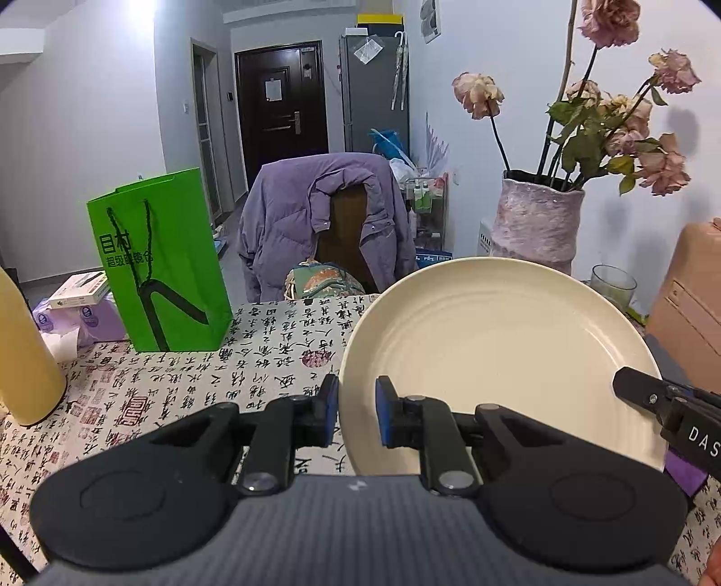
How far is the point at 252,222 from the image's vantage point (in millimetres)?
1085

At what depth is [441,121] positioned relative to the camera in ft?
6.02

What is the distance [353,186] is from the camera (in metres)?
1.06

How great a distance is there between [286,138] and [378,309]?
4.76 meters

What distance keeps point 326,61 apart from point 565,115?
4.66 m

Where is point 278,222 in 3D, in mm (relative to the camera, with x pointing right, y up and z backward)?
(-267, 259, -1078)

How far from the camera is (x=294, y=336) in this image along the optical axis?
20.99 inches

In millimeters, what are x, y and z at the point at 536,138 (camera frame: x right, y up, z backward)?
(591, 535, -911)

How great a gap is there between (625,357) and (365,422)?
0.570ft

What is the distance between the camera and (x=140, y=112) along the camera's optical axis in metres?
1.94

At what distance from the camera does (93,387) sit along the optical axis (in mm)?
417

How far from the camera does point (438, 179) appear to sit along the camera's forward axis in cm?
189.0

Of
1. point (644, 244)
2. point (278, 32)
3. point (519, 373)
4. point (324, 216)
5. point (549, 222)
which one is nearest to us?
point (519, 373)

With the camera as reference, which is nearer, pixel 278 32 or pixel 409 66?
pixel 409 66

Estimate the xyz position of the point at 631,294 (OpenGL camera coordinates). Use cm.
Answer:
(44.6, 1.0, -41.7)

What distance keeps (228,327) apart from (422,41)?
2402 millimetres

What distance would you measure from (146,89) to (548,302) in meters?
2.93

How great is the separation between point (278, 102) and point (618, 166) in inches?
185.57

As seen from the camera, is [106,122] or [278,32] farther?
[278,32]

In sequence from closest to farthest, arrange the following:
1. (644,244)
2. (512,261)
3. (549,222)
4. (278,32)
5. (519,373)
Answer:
(519,373) → (512,261) → (549,222) → (644,244) → (278,32)

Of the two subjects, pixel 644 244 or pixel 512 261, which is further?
pixel 644 244

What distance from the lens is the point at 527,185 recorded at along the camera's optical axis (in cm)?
38.4

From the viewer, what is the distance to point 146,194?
1.228 ft
